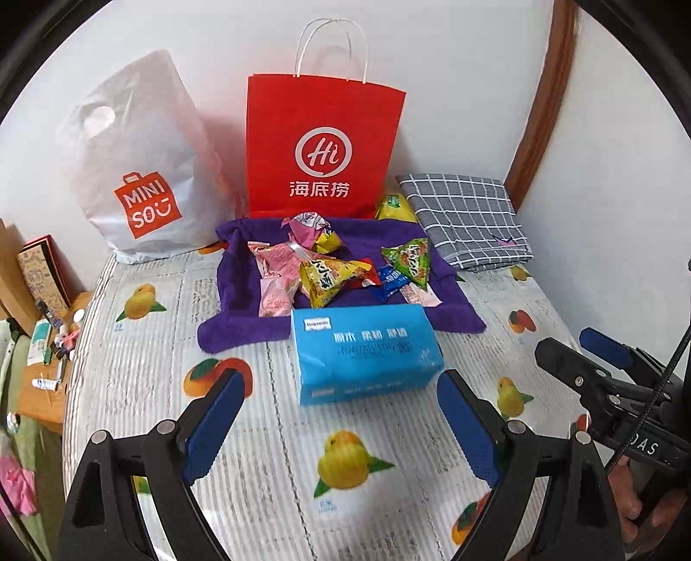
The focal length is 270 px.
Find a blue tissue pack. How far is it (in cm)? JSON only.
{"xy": [363, 351], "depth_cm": 25.3}
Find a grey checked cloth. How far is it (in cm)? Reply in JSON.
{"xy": [466, 215], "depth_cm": 51.8}
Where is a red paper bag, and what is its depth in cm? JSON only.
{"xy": [320, 135], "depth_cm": 32.4}
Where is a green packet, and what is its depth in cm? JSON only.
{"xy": [409, 258], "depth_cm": 37.1}
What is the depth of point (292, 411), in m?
0.259
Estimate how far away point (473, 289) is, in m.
0.436
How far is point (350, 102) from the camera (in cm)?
29.4
